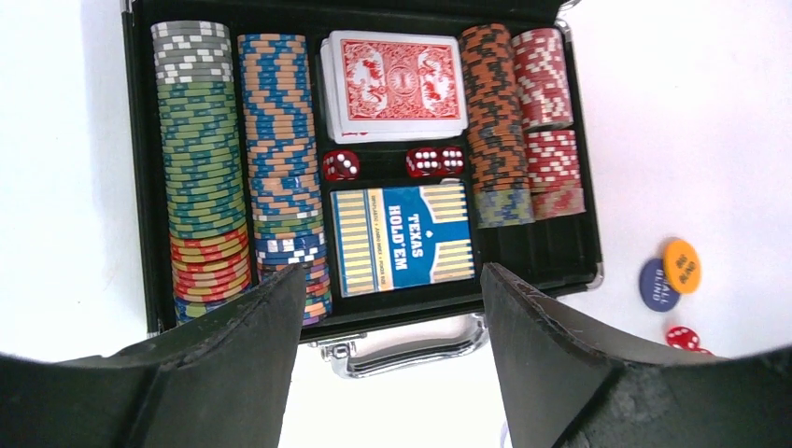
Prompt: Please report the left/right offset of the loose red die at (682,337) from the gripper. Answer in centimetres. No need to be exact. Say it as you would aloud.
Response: Twenty-five centimetres to the right.

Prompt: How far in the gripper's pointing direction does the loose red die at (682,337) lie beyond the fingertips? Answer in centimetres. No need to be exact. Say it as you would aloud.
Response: Six centimetres.

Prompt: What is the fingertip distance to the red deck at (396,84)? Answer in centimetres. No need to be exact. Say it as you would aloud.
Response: Sixteen centimetres.

